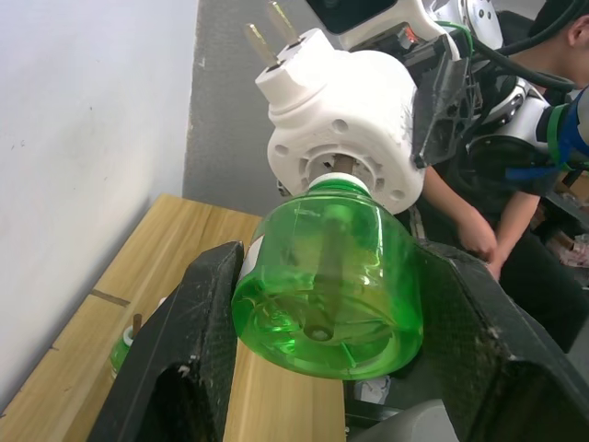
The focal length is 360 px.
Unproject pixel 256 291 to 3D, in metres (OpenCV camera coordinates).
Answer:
(-0.008, 0.015, 0.078)

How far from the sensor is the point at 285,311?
3.18 inches

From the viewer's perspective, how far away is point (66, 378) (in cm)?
32.3

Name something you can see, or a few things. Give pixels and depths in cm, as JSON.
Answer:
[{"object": "heater", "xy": [340, 121], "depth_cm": 11.6}]

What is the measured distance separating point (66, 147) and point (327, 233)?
1.130 ft

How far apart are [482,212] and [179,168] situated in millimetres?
794

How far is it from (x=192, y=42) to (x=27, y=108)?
0.410 metres

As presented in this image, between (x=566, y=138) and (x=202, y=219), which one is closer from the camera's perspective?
(x=566, y=138)

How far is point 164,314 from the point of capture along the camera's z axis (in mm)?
67

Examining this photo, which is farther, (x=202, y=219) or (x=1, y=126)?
(x=202, y=219)

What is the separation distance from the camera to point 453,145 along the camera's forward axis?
12.8cm

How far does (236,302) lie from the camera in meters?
0.080

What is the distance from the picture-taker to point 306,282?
0.242ft

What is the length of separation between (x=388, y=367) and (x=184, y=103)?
0.666m

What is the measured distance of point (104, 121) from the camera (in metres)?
0.390

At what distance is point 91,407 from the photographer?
30.9 cm

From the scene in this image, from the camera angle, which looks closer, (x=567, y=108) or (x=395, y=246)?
(x=395, y=246)

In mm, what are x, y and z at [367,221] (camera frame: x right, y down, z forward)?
(17, 0, 86)
